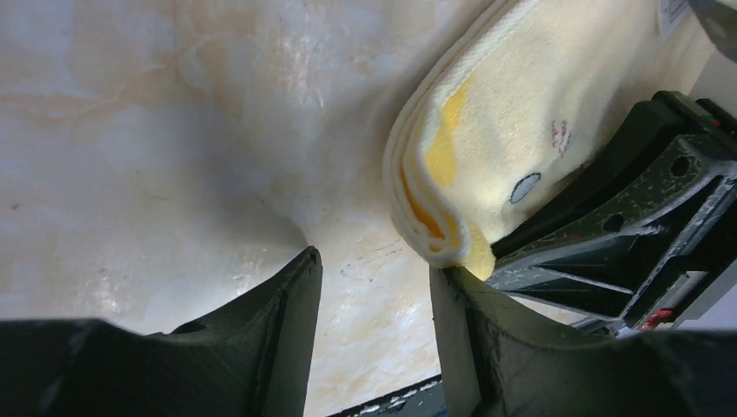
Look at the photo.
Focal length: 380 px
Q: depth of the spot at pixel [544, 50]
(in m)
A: 0.148 m
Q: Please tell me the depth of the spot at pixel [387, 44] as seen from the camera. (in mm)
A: 122 mm
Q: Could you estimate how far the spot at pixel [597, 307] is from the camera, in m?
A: 0.193 m
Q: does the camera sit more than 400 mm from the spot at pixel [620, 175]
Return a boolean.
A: false
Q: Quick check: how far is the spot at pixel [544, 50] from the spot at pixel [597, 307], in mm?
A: 132 mm
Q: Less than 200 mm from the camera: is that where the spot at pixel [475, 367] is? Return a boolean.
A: true
